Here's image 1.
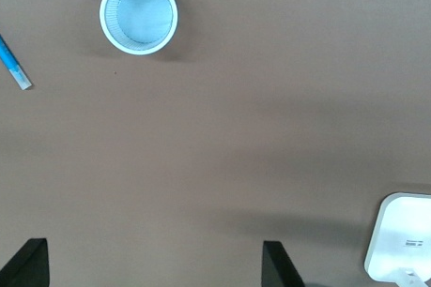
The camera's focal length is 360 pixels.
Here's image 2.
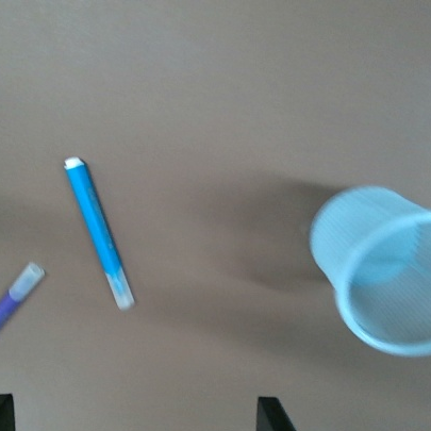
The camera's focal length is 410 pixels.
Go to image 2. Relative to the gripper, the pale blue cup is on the right.
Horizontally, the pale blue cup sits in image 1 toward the left.
